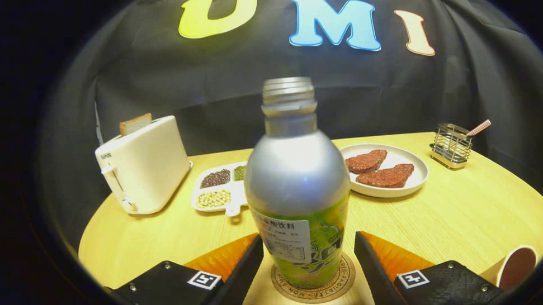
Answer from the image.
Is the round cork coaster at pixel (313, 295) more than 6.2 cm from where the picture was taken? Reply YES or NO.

YES

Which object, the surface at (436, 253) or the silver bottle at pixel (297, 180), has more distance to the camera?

the surface at (436, 253)

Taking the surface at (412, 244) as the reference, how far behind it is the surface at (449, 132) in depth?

14.4 cm

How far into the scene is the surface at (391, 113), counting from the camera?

56.1 cm

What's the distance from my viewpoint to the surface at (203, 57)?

47.3 cm

